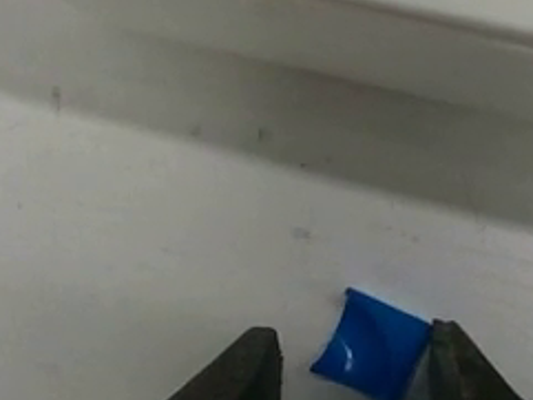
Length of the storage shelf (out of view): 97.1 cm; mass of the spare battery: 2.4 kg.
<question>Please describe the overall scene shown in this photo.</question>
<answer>The photo shows a pale, lightly marked surface with a band of shadow running across its upper part. Near the bottom, a small, glossy blue object lies between two dark gripper fingers. A pale raised edge is visible along the top right.</answer>
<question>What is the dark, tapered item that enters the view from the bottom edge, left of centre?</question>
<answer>It appears to be one of the gripper's fingers.</answer>
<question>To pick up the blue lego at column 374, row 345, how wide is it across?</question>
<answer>The breadth of the blue lego at column 374, row 345 is about 0.6 inches.</answer>
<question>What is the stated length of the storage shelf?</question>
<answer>97.1 cm</answer>
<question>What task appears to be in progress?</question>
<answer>Grasping or releasing a small object</answer>
